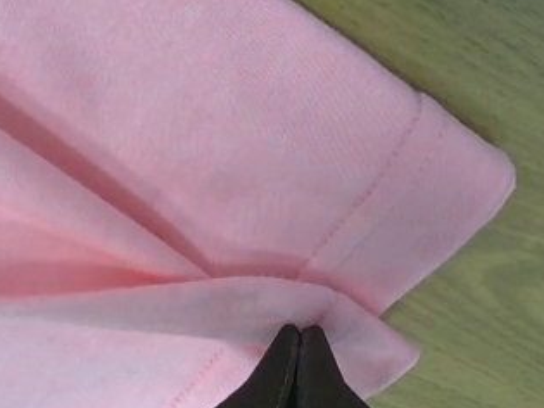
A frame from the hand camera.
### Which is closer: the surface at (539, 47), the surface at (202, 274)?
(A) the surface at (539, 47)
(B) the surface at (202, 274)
(A) the surface at (539, 47)

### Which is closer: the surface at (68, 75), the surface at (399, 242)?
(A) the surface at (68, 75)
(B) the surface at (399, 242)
(A) the surface at (68, 75)

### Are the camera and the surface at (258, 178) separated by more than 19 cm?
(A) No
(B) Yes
(A) No

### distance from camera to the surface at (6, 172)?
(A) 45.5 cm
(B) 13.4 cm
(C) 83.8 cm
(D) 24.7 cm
(B) 13.4 cm

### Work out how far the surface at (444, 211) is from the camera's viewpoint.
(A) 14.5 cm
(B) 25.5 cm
(A) 14.5 cm

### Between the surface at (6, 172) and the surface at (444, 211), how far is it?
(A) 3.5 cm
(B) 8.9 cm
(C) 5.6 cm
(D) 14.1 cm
(B) 8.9 cm

